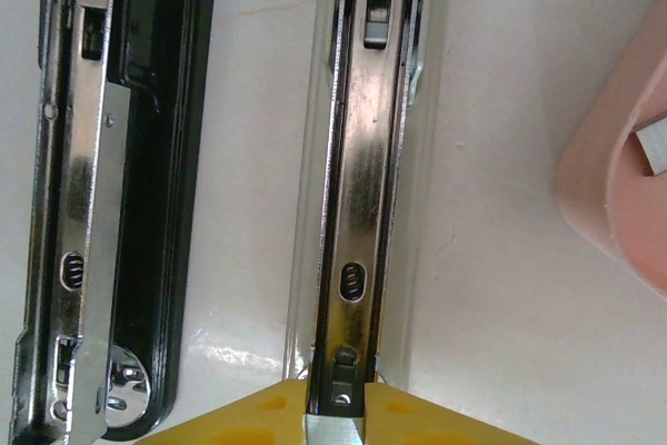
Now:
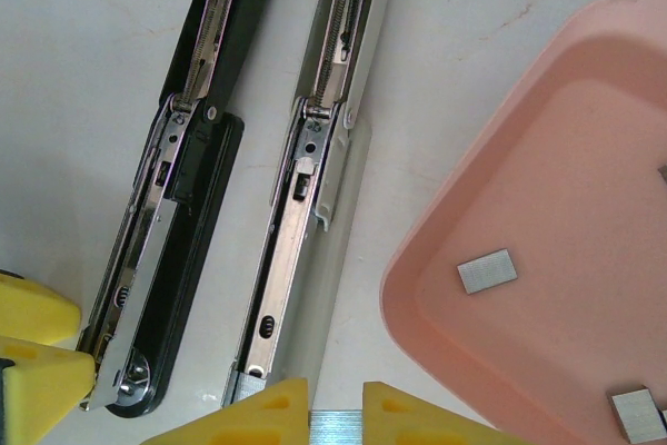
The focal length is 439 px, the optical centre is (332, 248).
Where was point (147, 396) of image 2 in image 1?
[151, 406]
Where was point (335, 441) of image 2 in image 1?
moved
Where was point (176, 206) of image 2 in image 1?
[130, 96]
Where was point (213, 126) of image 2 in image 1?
out of view
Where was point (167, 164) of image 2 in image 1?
[97, 13]
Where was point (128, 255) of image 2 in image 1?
[65, 197]
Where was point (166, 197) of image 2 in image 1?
[112, 79]
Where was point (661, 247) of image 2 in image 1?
out of view
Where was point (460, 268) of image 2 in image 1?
[642, 136]
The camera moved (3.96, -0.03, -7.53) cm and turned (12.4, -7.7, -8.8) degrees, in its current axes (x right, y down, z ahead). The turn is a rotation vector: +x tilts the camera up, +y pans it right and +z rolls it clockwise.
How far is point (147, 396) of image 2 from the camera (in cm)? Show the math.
In image 1: (151, 406)
Lens distortion: small
Corrected for the turn = (151, 406) rotated by (-12.4, 7.7, 8.8) degrees = (172, 484)
Parallax in y = 484 - 396 = 88 px
Pixels from centre = 484 - 248 = 236 px
Depth = (focal length * move down - pixels from centre * move ahead) / parallax = (439 * (-0.03) - 236 * (-7.53)) / 88 = (-13.17 - (-1777.08)) / 88 = 1763.91 / 88 = 20.0 cm
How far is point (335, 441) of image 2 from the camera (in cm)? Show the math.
In image 1: it moved, so can't triangulate
Estimated depth ≈ 8.6 cm
